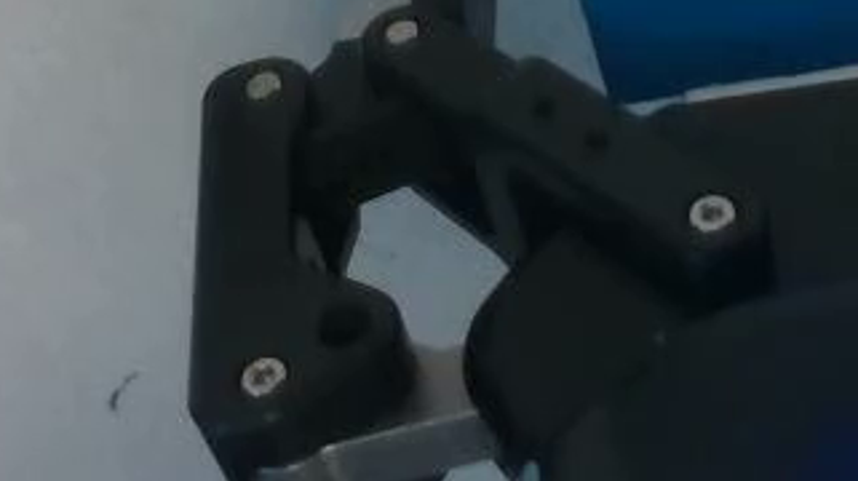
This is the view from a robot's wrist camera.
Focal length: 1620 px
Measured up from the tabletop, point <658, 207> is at 13 cm.
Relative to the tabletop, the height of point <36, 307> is 0 cm.
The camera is 22 cm above the tabletop.
